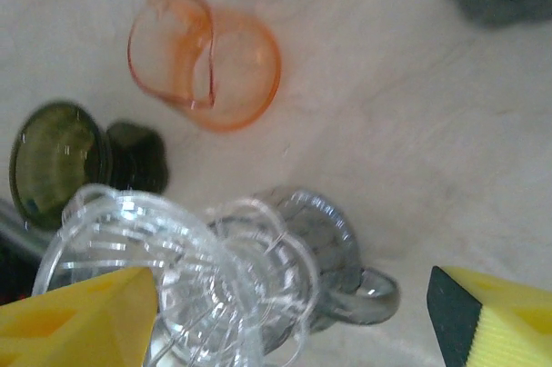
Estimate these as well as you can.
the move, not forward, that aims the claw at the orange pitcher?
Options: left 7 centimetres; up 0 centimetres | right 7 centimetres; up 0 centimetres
left 7 centimetres; up 0 centimetres

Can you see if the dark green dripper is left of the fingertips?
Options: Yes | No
Yes

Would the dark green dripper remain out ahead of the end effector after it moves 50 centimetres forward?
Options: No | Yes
No

